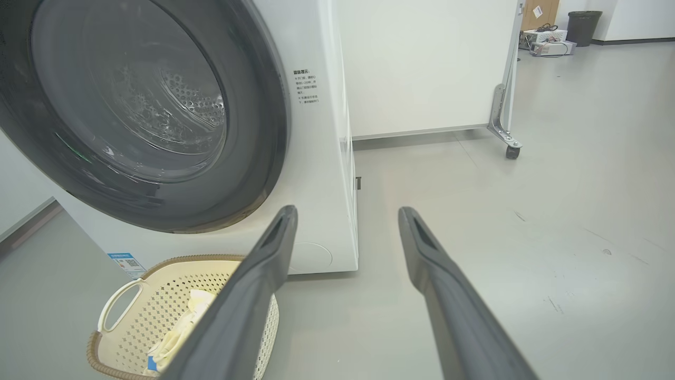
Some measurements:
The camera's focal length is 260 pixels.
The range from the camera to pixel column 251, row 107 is 32.6 centimetres.
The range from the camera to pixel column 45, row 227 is 93.0 centimetres.
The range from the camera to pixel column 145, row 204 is 42.9 centimetres.
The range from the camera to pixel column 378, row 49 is 84.9 centimetres.
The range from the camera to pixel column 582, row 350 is 41.5 centimetres.
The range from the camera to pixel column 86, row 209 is 47.9 centimetres.
